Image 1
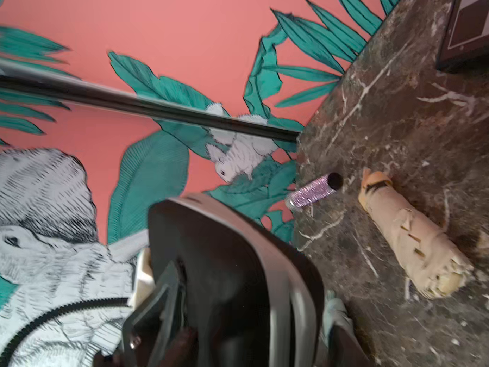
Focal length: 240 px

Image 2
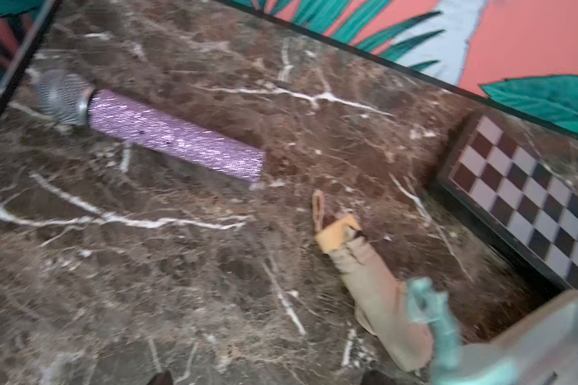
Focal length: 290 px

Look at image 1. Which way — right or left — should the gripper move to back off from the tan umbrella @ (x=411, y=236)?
left
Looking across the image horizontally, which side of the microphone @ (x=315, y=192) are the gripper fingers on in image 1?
left
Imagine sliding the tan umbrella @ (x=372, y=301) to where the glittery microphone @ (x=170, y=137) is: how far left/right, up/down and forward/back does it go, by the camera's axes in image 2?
21.1 centimetres to the left; 16.1 centimetres up; 0.4 centimetres forward
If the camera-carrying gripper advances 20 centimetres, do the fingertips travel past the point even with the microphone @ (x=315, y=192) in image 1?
nope
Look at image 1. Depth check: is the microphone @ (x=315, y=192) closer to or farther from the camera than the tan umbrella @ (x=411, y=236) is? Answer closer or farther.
farther
